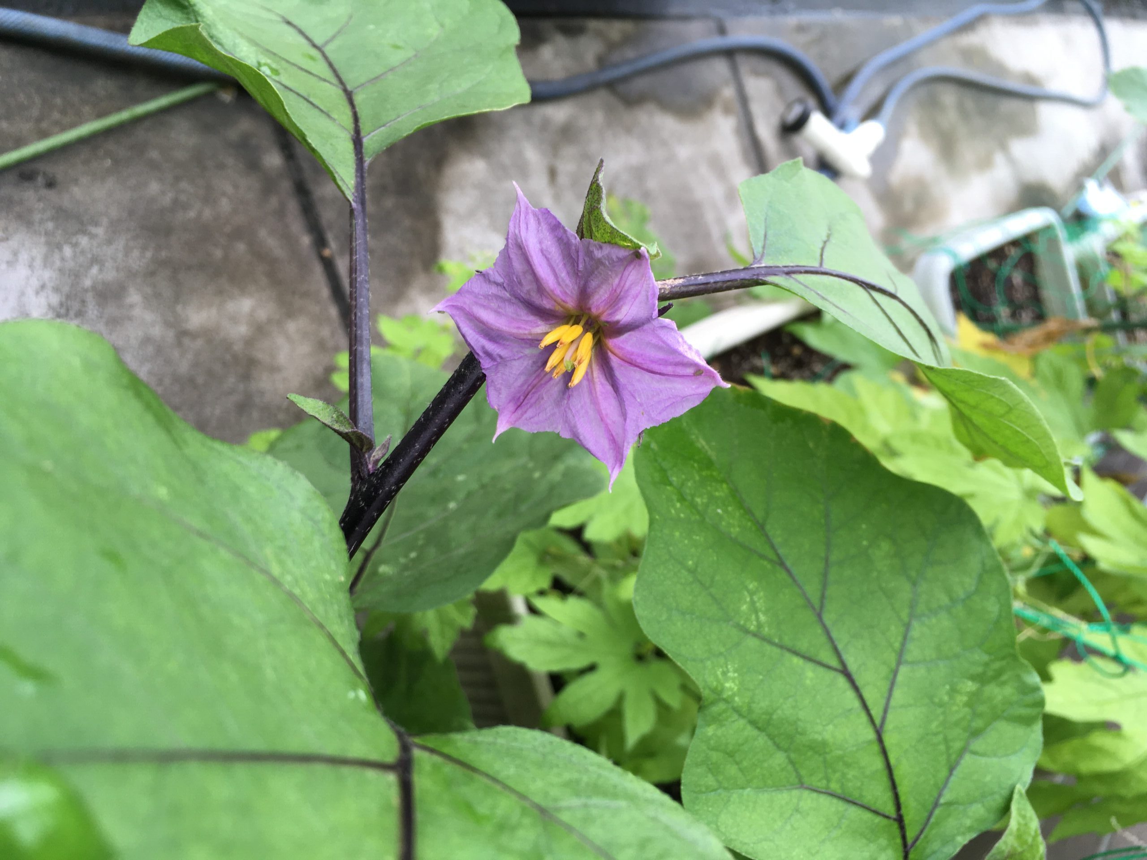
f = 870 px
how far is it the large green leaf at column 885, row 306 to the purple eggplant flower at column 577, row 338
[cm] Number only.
9.5
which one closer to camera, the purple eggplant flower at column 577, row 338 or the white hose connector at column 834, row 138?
purple eggplant flower
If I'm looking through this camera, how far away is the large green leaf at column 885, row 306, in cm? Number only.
25.9
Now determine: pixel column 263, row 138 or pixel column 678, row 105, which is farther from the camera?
pixel column 678, row 105
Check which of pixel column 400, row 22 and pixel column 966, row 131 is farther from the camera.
pixel column 966, row 131
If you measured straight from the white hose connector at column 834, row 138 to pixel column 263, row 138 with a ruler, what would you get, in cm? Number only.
43.5
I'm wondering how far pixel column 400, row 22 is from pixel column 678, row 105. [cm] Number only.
48.9
